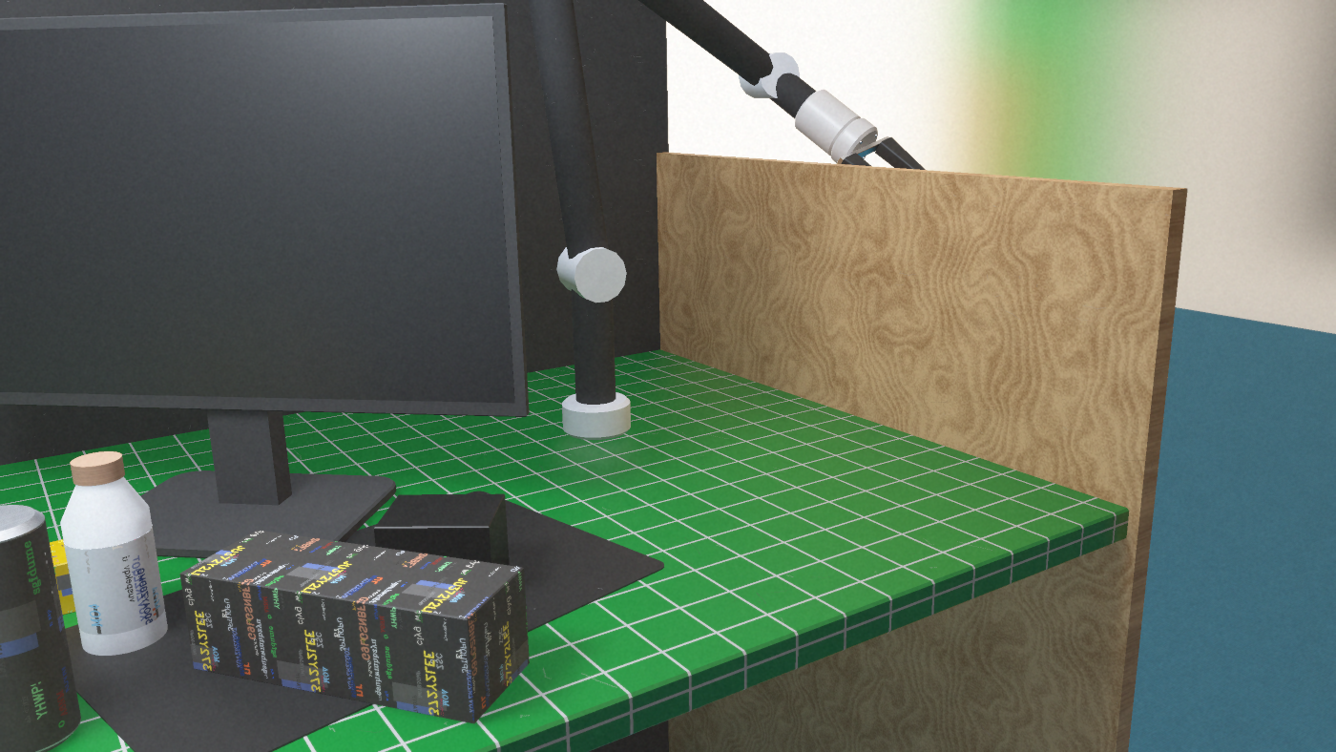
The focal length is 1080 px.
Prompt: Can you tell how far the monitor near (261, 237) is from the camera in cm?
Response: Around 85.7 cm

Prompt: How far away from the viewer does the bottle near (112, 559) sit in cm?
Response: Around 69.0 cm

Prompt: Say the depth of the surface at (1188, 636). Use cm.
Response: Around 207.3 cm

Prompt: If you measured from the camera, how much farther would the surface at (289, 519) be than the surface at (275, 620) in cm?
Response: Around 24.6 cm

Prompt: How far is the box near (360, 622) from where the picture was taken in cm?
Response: Around 62.9 cm

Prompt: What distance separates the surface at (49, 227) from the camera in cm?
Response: Around 88.0 cm

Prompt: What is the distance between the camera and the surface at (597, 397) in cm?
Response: Around 112.1 cm

